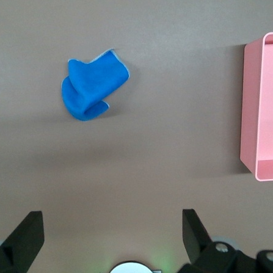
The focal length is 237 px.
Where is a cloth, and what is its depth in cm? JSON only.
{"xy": [90, 91], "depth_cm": 52.1}
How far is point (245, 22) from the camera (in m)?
0.56
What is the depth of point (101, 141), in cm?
62.6
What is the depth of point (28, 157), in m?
0.64
